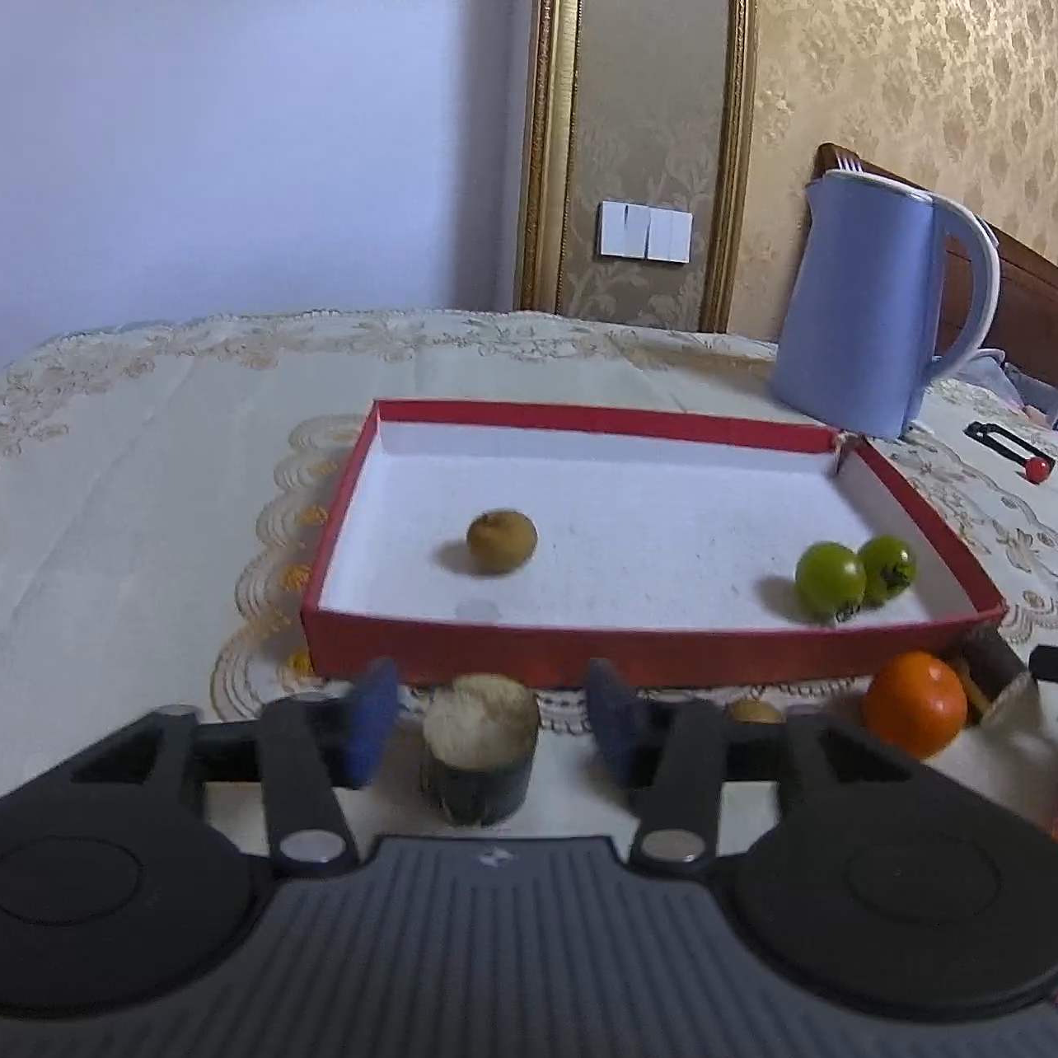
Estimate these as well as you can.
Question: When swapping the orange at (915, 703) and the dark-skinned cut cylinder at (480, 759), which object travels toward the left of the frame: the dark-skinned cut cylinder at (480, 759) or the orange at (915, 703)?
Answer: the orange

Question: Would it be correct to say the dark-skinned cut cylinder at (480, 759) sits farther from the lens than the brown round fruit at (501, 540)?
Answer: no

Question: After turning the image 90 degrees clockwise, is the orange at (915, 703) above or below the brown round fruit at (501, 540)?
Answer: below

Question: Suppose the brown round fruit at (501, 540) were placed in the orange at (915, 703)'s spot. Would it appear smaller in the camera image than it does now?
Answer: no

